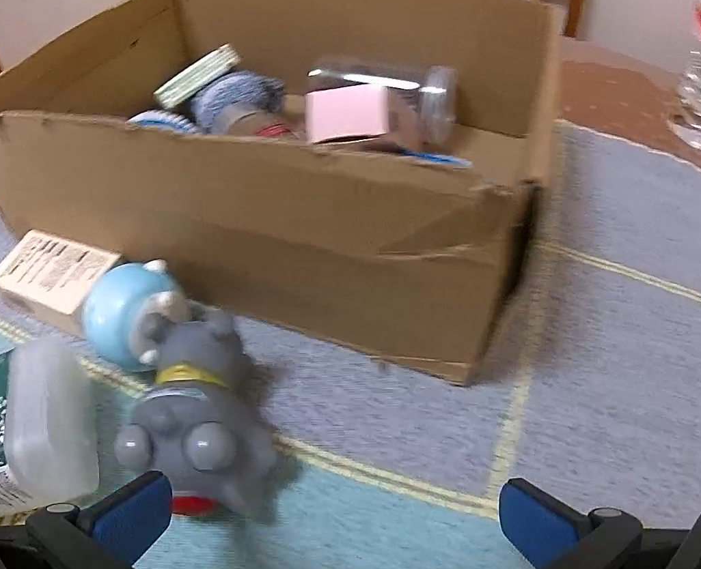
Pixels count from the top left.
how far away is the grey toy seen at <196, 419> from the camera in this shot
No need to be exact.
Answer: about 0.15 m
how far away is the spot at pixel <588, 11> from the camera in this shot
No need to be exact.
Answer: about 0.88 m
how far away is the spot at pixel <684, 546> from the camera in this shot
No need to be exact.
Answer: about 0.06 m
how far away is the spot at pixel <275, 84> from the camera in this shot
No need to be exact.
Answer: about 0.32 m
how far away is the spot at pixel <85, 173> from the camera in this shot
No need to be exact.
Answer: about 0.19 m
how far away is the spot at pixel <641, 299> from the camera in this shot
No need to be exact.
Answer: about 0.24 m
